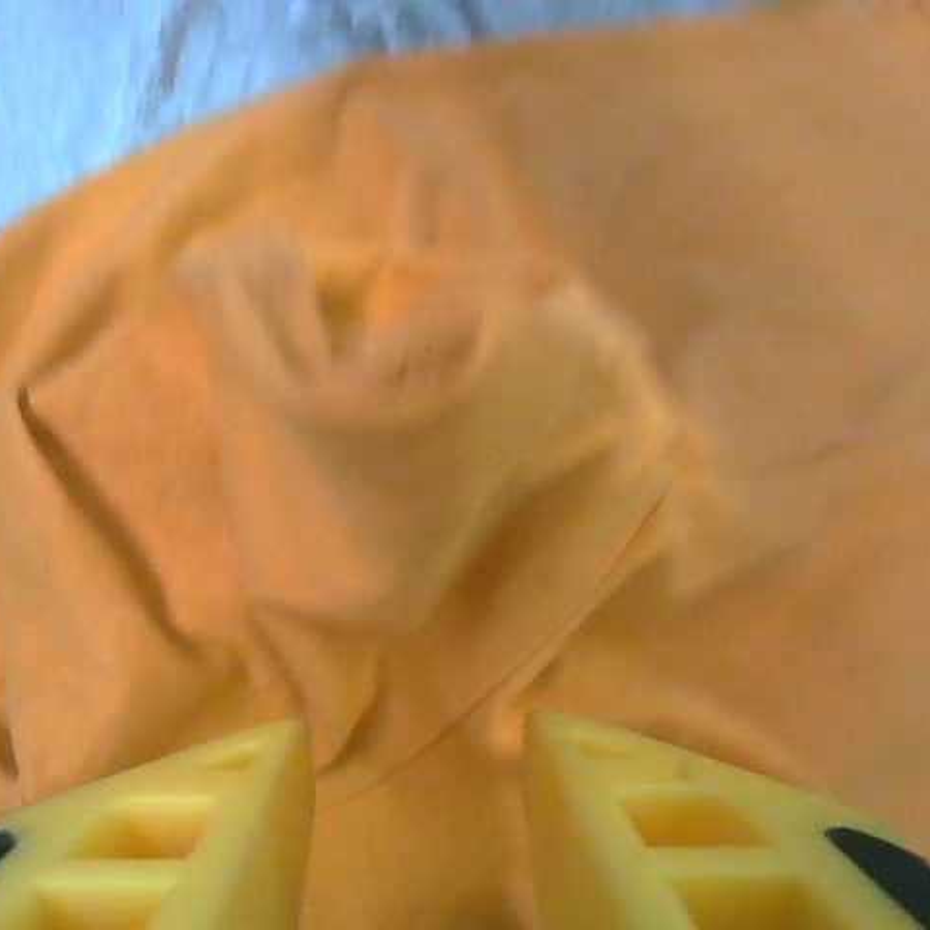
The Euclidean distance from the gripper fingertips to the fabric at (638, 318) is 0.198 metres.
